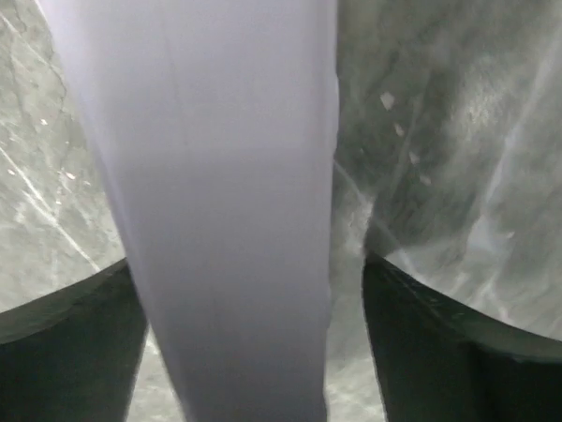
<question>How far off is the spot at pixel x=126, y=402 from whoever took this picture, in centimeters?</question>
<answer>11.9</answer>
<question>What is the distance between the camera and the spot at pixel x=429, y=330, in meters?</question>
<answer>0.082</answer>
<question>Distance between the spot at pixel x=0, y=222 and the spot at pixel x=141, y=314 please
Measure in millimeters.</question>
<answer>102</answer>
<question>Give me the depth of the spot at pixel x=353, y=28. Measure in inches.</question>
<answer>4.3</answer>
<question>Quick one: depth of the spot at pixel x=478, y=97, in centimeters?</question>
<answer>11.3</answer>
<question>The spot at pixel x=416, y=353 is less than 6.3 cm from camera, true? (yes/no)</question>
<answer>no</answer>
